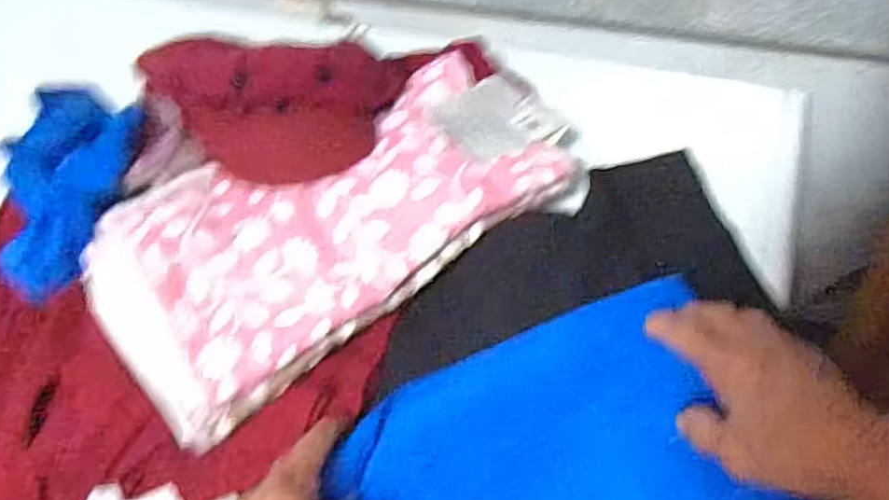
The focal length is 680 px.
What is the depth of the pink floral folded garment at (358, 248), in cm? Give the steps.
Edge pixels: (135, 379), (533, 93)
Physical size ≈ 35.7 cm
Size in the image = √((533 - 135)² + (379 - 93)²) = 490 px
Depth = focal length × physical size / size in the image = 680 × 35.7 / 490 = 49.5 cm
